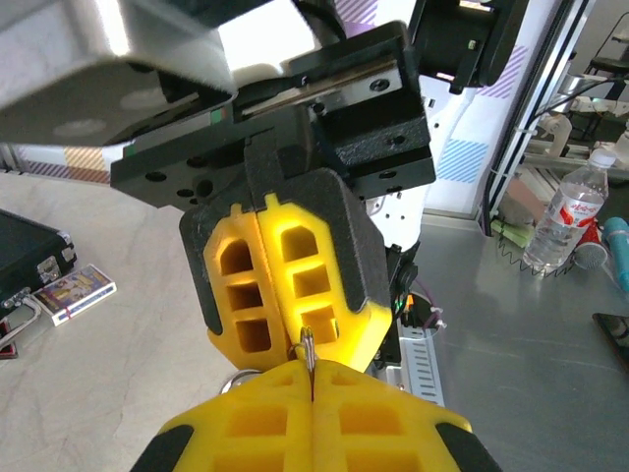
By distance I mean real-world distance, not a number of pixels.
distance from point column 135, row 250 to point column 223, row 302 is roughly 58.9 centimeters
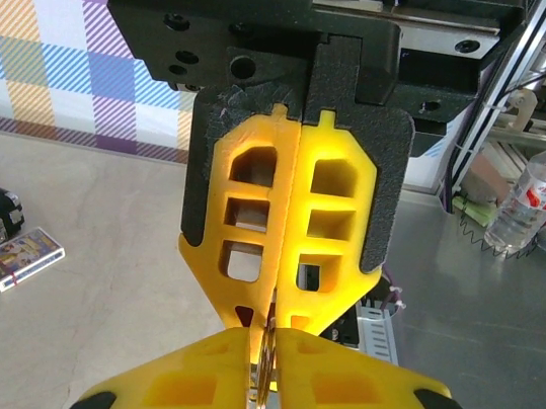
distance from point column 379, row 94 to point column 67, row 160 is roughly 75.2 centimeters
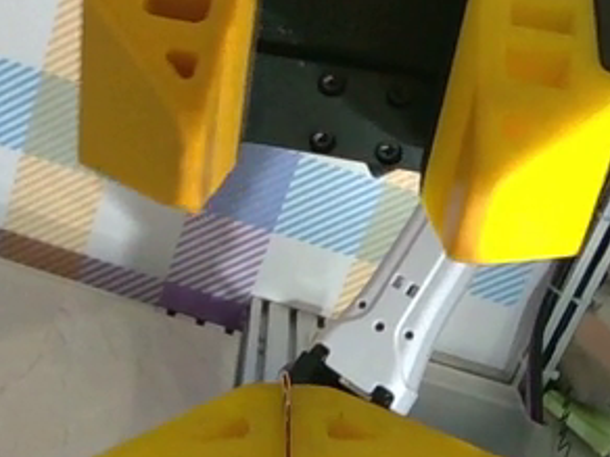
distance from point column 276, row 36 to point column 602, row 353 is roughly 83.5 centimeters
